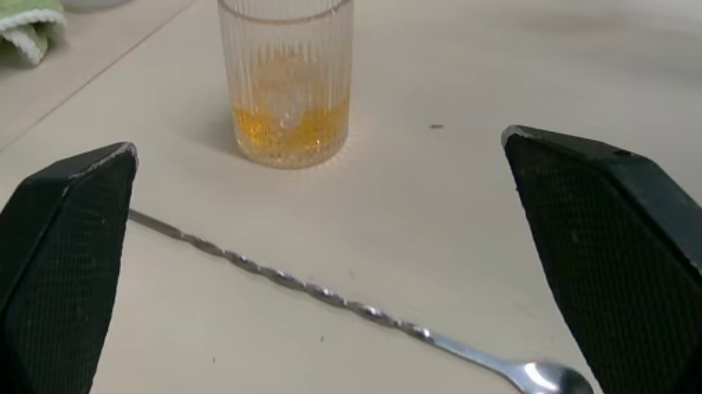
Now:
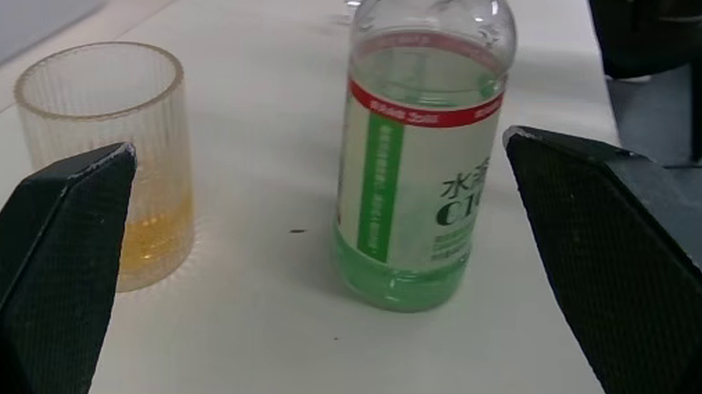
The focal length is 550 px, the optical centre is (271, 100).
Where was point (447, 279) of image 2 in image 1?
hidden
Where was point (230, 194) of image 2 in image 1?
[372, 96]
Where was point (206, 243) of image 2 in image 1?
[355, 135]
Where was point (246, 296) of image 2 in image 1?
[394, 177]
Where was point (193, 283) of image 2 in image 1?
[349, 166]
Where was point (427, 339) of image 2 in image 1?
hidden
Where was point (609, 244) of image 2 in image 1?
on the gripper
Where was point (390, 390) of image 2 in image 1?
[523, 251]
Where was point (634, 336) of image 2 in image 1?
on the gripper
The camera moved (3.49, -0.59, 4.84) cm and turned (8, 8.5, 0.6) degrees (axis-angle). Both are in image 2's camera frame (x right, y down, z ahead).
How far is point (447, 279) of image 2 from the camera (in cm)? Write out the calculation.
In image 1: hidden, so can't triangulate
Depth by eye ≈ 23.5 cm
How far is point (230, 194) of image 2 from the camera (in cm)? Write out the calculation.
In image 1: (372, 96)
Lens distortion: small
Corrected for the turn = (372, 96) rotated by (-8, -8.5, -0.6) degrees = (290, 172)
Disparity in x = 290 - 230 = 60 px
Pixels from centre = 290 - 271 = 19 px
Depth = (focal length × move right - pixels from centre × move ahead) / disparity = (550 × 3.49 - 19 × 4.84) / 60 = (1919.5 - 91.96) / 60 = 1827.54 / 60 = 30.5 cm
